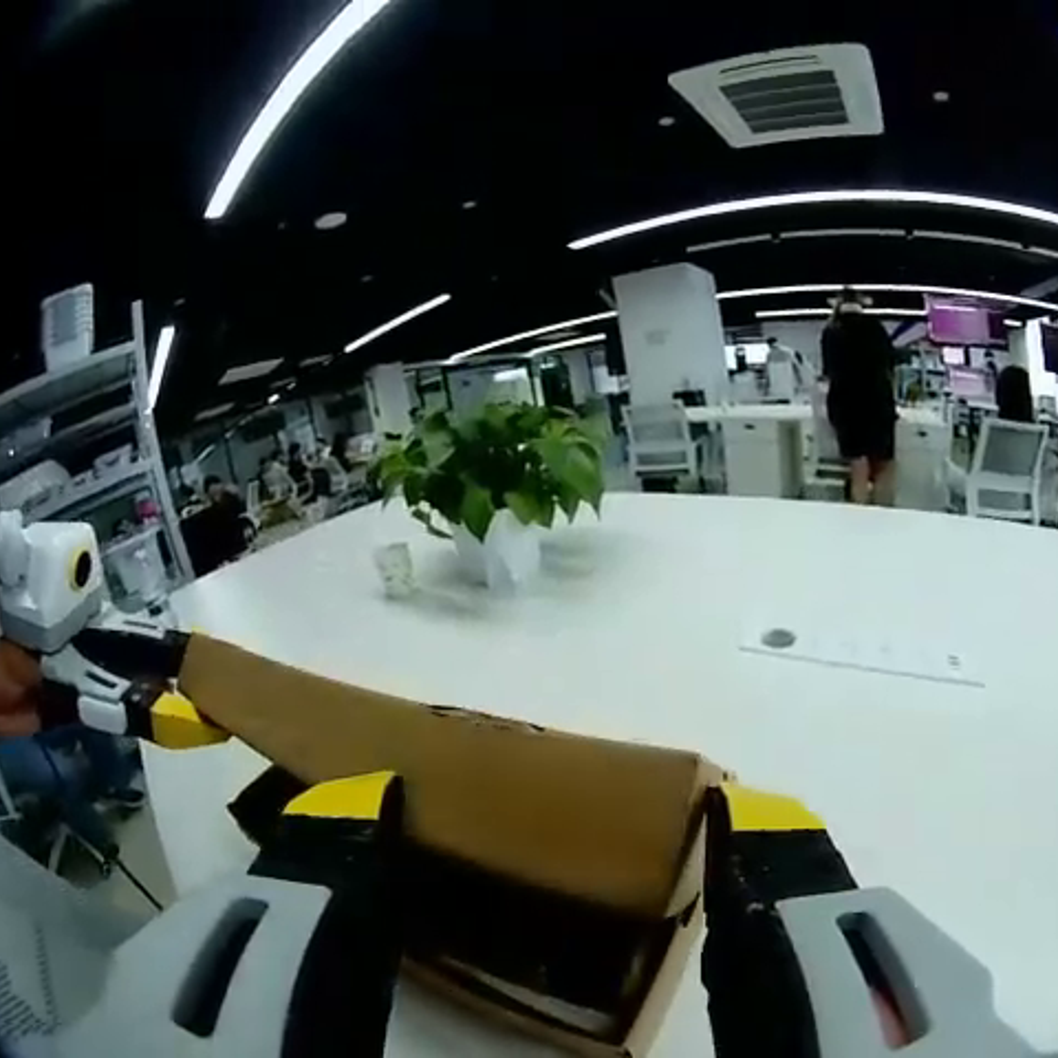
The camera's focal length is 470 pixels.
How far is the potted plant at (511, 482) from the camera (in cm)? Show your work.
Real span: about 23.1 cm
Edge pixels: (444, 411), (551, 525)
Span in pixels = sqrt((551 - 444)^2 + (525 - 411)^2) = 156 px
Distance = focal length * real span / span in pixels = 470 * 23.1 / 156 = 69.6 cm
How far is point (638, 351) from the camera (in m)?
5.189
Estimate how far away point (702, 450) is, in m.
3.308
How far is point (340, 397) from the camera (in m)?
5.817
